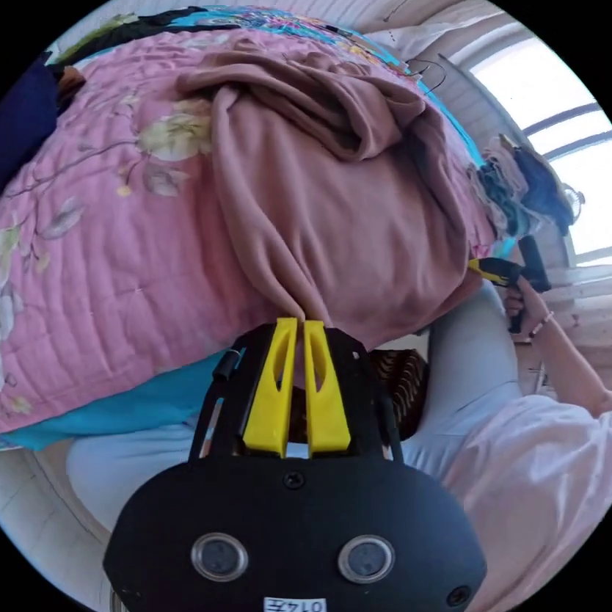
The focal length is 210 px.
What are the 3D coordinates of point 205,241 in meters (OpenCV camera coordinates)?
(-0.081, -0.053, 0.151)

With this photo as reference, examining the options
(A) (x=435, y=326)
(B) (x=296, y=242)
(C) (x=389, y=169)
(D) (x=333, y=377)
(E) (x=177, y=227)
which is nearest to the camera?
(D) (x=333, y=377)

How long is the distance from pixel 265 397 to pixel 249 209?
0.143 metres

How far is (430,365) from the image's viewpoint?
1.093 ft

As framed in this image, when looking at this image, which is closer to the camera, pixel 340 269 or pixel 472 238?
pixel 340 269

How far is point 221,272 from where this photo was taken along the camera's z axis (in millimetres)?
157

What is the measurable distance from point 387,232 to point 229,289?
0.614ft

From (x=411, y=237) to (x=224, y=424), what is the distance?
0.280 metres

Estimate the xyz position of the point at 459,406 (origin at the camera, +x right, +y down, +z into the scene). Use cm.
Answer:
(23.1, 14.7, 23.6)

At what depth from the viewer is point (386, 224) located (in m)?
0.227

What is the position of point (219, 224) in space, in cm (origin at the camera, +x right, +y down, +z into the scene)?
(-7.2, -6.8, 15.6)

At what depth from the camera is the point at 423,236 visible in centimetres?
25.8

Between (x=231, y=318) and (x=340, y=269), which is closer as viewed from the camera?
(x=231, y=318)

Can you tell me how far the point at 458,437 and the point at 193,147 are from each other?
0.441 m

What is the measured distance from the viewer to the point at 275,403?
0.231 feet

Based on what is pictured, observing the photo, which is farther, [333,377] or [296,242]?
[296,242]

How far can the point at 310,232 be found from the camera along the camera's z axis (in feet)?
0.603

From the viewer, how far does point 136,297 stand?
126 millimetres

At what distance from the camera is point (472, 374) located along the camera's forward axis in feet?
0.846

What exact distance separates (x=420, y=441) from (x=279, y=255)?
0.986 ft

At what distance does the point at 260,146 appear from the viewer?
16.9 centimetres

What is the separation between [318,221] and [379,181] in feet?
0.394

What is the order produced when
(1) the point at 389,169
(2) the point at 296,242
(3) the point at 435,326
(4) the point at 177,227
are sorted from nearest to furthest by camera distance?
(4) the point at 177,227
(2) the point at 296,242
(1) the point at 389,169
(3) the point at 435,326
